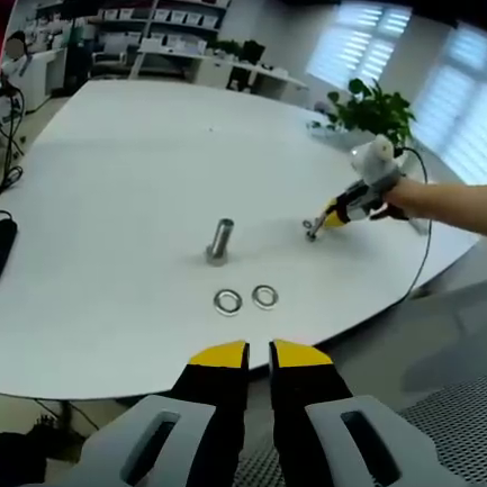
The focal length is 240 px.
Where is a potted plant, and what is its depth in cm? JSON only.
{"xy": [373, 110], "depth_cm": 78.3}
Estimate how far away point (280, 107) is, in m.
1.121
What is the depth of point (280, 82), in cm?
310.3
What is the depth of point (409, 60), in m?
1.980
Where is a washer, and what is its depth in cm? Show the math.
Position in the image: (222, 294)
Edges: (214, 302), (242, 302)
Size in the image = 242 - 214 = 28 px
Physical size ≈ 3.5 cm
Distance from the camera = focal length × physical size / size in the image = 240 × 3.5 / 28 = 30.0 cm
